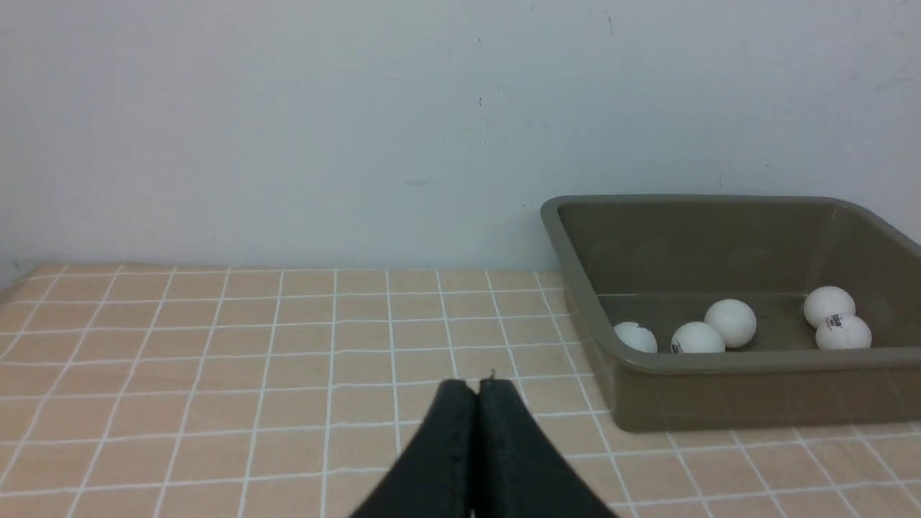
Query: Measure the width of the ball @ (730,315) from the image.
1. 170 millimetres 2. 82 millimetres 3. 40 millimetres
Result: 3
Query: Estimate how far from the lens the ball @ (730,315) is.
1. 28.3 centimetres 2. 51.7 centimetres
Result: 2
